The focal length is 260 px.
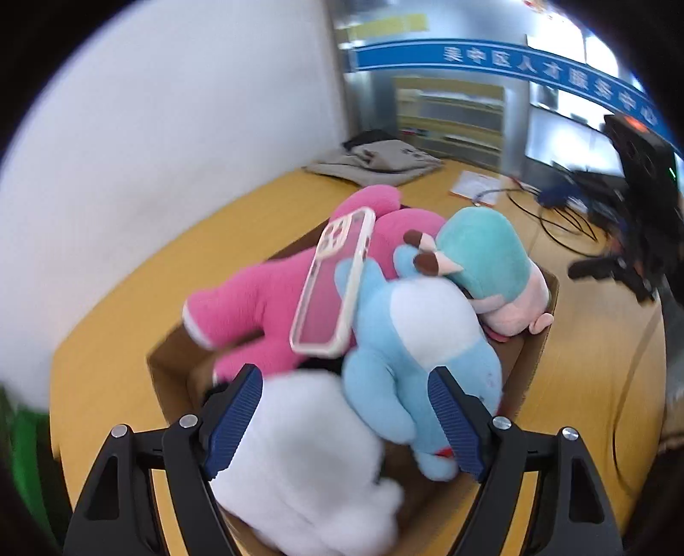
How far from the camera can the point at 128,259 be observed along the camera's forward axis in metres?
0.554

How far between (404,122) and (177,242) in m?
0.918

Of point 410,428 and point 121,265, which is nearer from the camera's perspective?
point 410,428

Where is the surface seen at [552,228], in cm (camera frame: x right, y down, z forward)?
(52.5, -16.6, 48.5)

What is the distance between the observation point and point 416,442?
0.167 metres

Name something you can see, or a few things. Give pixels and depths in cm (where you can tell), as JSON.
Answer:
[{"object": "teal-headed plush", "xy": [483, 252], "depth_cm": 20.9}, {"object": "white plush", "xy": [308, 462]}, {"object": "yellow table", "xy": [128, 291], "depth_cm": 52.9}, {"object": "cardboard box", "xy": [169, 377], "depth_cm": 30.4}, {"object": "paper card", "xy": [475, 186], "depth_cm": 63.3}, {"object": "pink plush", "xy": [261, 300], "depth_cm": 29.3}]

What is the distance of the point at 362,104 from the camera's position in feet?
2.686

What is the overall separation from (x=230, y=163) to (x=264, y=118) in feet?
0.573

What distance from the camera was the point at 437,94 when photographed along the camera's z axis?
66.6 cm

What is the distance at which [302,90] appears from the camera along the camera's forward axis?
2.111 feet

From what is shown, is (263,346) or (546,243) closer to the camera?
(263,346)

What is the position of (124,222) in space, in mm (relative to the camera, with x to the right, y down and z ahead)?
(-587, -194, 496)

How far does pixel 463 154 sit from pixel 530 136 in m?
0.280

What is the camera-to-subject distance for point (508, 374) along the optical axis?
0.840 ft

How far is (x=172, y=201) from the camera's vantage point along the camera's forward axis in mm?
581

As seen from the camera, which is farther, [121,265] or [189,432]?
[121,265]

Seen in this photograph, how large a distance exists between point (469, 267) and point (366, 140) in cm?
82.8

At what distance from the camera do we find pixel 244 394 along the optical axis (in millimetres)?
92
